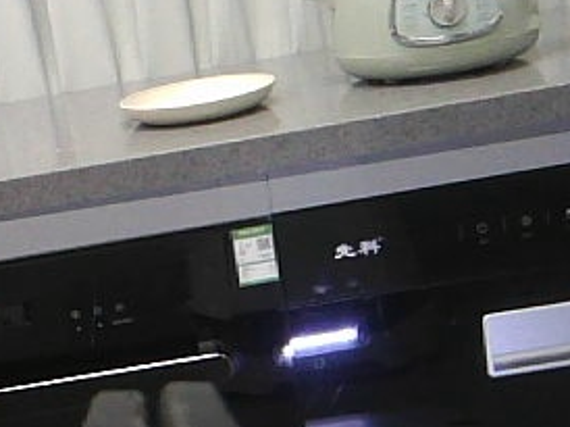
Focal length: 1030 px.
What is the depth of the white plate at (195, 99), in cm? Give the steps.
True span ≈ 18.7 cm
Opposite edges: (127, 113), (274, 84)
Span in the image = √((274 − 127)² + (113 − 84)²) = 150 px
Depth = focal length × true span ÷ span in the image = 1030 × 18.7 ÷ 150 = 128.4 cm
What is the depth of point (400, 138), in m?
1.085
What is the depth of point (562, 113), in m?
1.085
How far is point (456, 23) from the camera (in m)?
1.228
